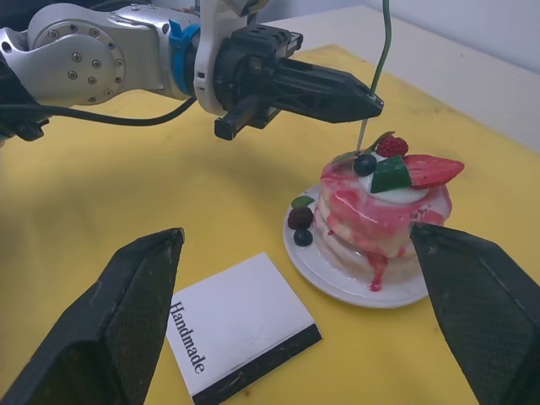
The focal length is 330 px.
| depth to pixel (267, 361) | 8 in |
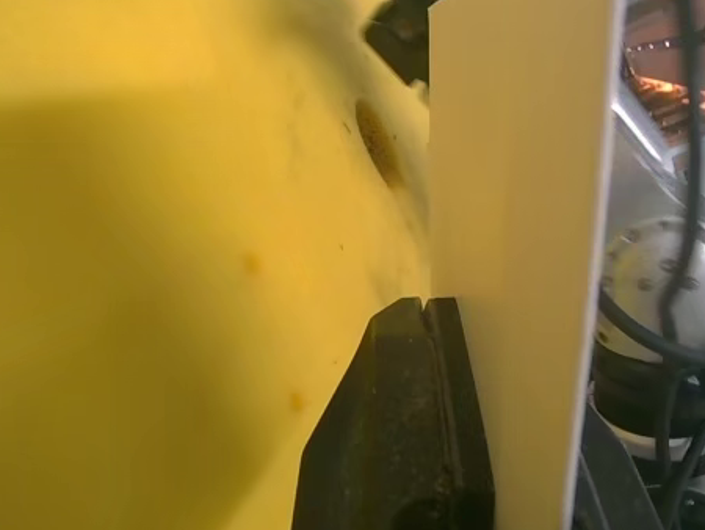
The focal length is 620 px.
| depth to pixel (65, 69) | 5 in |
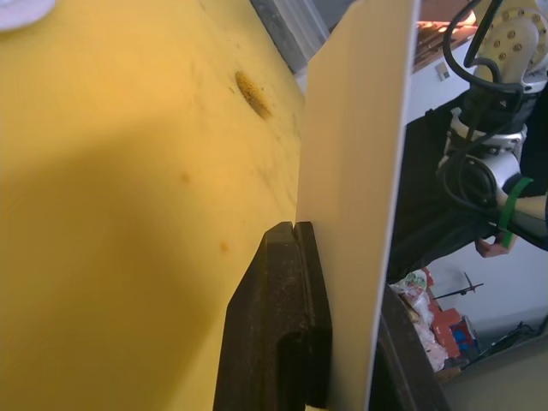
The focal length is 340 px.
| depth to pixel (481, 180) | 13 in |
